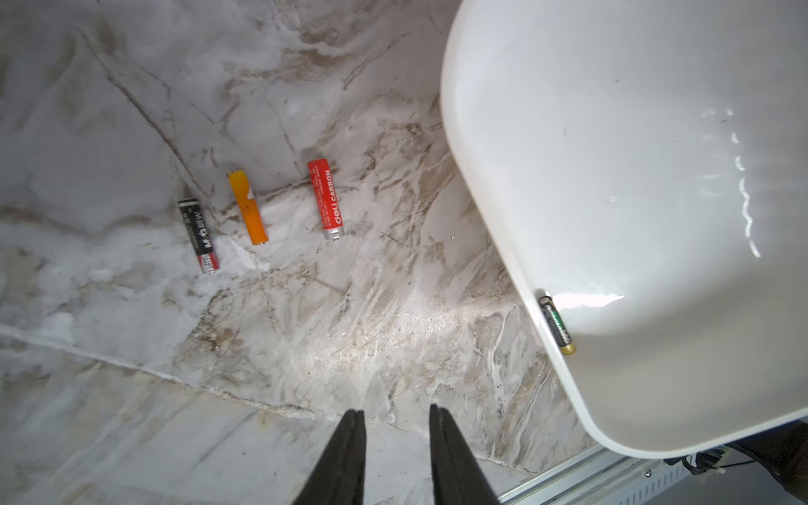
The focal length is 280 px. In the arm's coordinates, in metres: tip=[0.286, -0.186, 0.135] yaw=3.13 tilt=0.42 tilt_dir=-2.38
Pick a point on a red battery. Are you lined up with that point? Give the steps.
Red battery: at (318, 167)
Going straight down, the gripper lands at: (349, 303)
Gap right in the picture ≈ -0.018 m
Gap up in the picture ≈ 0.091 m
Picture right, in the arm's axes = (cos(yaw), sin(yaw)) = (cos(3.13), sin(3.13)) = (-1.000, 0.012)
Picture up, in the arm's axes = (-sin(yaw), cos(yaw)) = (-0.012, -1.000)
Move = gap right * picture right + gap up * picture up = -0.018 * (-1.000, 0.012) + 0.091 * (-0.012, -1.000) = (0.017, -0.091) m
New position = tip + move = (0.286, -0.186) + (0.017, -0.091) = (0.303, -0.277) m
Length of the move = sqrt(0.017^2 + (-0.091)^2) = 0.093 m
Lined up (within 0.02 m)? 0.093 >= 0.02, so no
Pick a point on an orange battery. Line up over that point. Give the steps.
Orange battery: at (245, 198)
Going straight down, the gripper lands at: (349, 303)
Gap right in the picture ≈ -0.062 m
Gap up in the picture ≈ 0.073 m
Picture right, in the arm's axes = (cos(yaw), sin(yaw)) = (cos(3.13), sin(3.13)) = (-1.000, 0.012)
Picture up, in the arm's axes = (-sin(yaw), cos(yaw)) = (-0.012, -1.000)
Move = gap right * picture right + gap up * picture up = -0.062 * (-1.000, 0.012) + 0.073 * (-0.012, -1.000) = (0.061, -0.074) m
New position = tip + move = (0.286, -0.186) + (0.061, -0.074) = (0.347, -0.260) m
Length of the move = sqrt(0.061^2 + (-0.074)^2) = 0.096 m
Lined up to begin with (within 0.02 m)? 0.096 >= 0.02, so no
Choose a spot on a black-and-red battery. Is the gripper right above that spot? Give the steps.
Black-and-red battery: at (189, 205)
Going straight down, the gripper lands at: (349, 303)
Gap right in the picture ≈ -0.092 m
Gap up in the picture ≈ 0.069 m
Picture right, in the arm's axes = (cos(yaw), sin(yaw)) = (cos(3.13), sin(3.13)) = (-1.000, 0.012)
Picture up, in the arm's axes = (-sin(yaw), cos(yaw)) = (-0.012, -1.000)
Move = gap right * picture right + gap up * picture up = -0.092 * (-1.000, 0.012) + 0.069 * (-0.012, -1.000) = (0.091, -0.070) m
New position = tip + move = (0.286, -0.186) + (0.091, -0.070) = (0.377, -0.256) m
Length of the move = sqrt(0.091^2 + (-0.070)^2) = 0.115 m
Lined up (within 0.02 m)? 0.115 >= 0.02, so no
